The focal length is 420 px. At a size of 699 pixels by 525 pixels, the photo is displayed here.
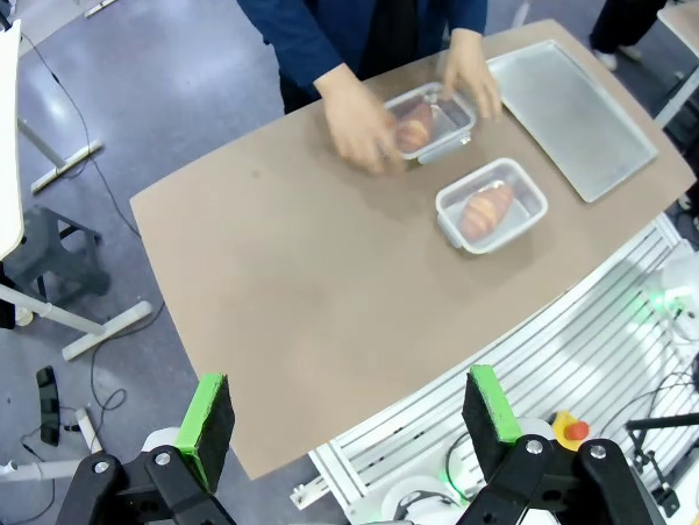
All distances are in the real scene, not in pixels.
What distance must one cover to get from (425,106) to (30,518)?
89.72 inches

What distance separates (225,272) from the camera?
2.402 feet

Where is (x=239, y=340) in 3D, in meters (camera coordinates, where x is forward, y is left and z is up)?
(0.691, 0.187, -0.132)

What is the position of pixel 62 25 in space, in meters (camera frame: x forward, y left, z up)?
(2.345, 2.218, 1.836)

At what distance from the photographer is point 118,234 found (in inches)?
68.67

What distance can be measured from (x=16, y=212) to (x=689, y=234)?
2738mm

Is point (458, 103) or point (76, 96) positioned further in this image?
point (76, 96)

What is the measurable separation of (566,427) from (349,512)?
1.464 ft

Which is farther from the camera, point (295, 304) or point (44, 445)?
point (44, 445)

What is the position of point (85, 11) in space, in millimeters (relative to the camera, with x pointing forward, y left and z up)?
(2368, 2020, 1926)

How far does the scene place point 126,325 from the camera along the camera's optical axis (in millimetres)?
1554

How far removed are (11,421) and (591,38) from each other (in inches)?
151.21

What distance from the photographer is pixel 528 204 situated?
0.737 metres

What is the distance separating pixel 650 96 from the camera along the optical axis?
200.8 centimetres

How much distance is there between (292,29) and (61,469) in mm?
1529

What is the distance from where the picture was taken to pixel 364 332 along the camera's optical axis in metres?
0.692

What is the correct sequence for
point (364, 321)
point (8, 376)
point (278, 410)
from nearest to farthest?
point (278, 410)
point (364, 321)
point (8, 376)

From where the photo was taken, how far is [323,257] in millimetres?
738

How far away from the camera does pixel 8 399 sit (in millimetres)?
1490

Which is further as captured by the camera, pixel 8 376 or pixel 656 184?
pixel 8 376

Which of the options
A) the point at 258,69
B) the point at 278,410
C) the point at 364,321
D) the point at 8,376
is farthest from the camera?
the point at 258,69

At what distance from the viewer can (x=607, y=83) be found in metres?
0.887

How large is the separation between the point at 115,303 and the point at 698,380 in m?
2.077
